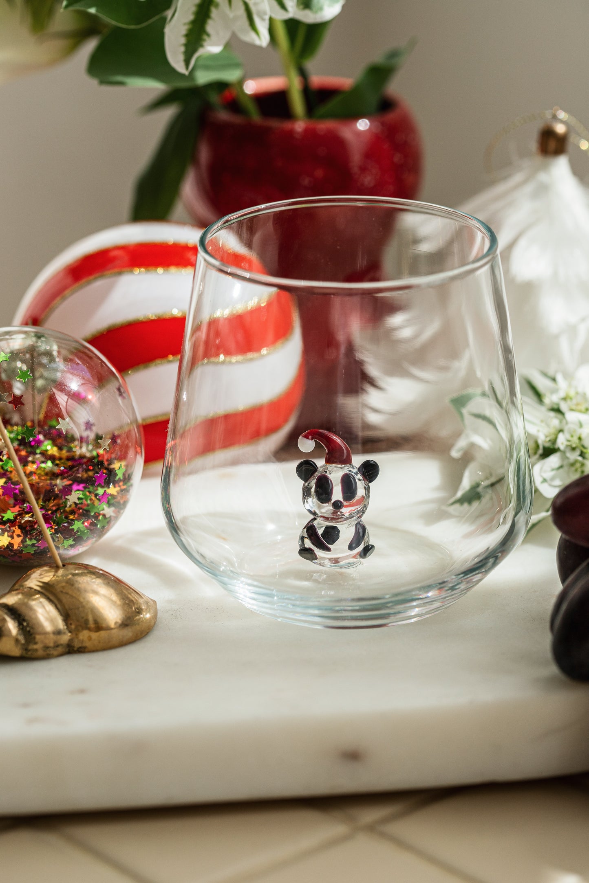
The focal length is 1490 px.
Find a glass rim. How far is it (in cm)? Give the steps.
Pixel: (351, 286)
Edges: (200, 244), (497, 244)
Apparent size = 497 - 200 = 297 px
Physical size ~ 6.8 cm
Distance from the camera = focal length * physical size / apparent size = 1490 * 6.8 / 297 = 34.1 cm
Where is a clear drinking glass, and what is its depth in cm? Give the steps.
Pixel: (360, 381)
Edges: (346, 624), (349, 197)
Apparent size = sqrt((349 - 346)**2 + (624 - 197)**2) = 427 px
Physical size ~ 10.5 cm
Distance from the camera = focal length * physical size / apparent size = 1490 * 10.5 / 427 = 36.6 cm
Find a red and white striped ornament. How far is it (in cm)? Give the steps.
Pixel: (151, 328)
Edges: (61, 253), (294, 415)
Apparent size = sqrt((294 - 61)**2 + (415 - 253)**2) = 284 px
Physical size ~ 8.4 cm
Distance from the camera = focal length * physical size / apparent size = 1490 * 8.4 / 284 = 44.1 cm
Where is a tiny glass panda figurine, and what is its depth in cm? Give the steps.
Pixel: (334, 503)
Edges: (330, 433), (339, 567)
Apparent size = sqrt((339 - 330)**2 + (567 - 433)**2) = 134 px
Physical size ~ 3.4 cm
Distance from the camera = focal length * physical size / apparent size = 1490 * 3.4 / 134 = 37.8 cm
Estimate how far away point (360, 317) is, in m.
0.335
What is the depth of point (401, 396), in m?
0.361
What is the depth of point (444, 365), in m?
0.356
